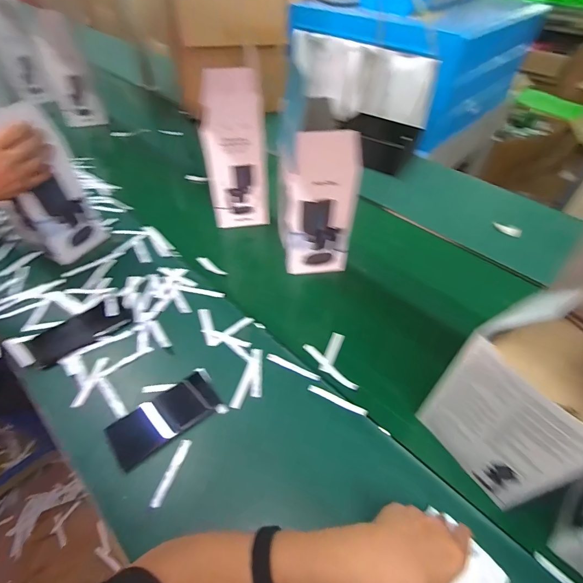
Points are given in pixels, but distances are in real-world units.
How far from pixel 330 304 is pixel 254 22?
1193mm

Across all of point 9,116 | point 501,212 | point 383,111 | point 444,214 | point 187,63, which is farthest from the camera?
point 383,111

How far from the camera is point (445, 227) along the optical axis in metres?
1.006

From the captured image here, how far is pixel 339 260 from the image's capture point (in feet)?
2.439

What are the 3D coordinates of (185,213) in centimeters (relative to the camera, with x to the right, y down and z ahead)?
(-60.3, -44.3, 197.4)

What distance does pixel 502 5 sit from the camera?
141.2 centimetres

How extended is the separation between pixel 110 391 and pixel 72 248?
15.00 inches

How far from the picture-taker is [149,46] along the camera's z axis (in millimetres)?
1527

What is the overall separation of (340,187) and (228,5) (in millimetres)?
1053

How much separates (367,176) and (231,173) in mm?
494

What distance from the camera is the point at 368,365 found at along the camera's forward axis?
749mm

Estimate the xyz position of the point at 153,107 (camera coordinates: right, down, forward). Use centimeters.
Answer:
(-67.9, -90.3, 172.2)

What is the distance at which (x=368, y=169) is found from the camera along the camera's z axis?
108.5 cm

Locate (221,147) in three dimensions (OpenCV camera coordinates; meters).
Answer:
(-0.151, -0.310, 0.752)

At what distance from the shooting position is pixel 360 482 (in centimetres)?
50.0

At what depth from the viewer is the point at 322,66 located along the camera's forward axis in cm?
153.0

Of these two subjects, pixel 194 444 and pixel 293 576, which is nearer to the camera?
pixel 293 576

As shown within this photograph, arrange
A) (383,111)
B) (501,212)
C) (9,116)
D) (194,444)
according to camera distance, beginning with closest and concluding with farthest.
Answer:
(194,444) < (9,116) < (501,212) < (383,111)

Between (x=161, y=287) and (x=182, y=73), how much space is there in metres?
0.936

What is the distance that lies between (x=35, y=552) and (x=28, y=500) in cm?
17.3

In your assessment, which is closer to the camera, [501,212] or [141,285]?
[141,285]

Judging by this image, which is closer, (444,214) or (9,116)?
(9,116)

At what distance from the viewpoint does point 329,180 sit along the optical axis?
0.613 metres
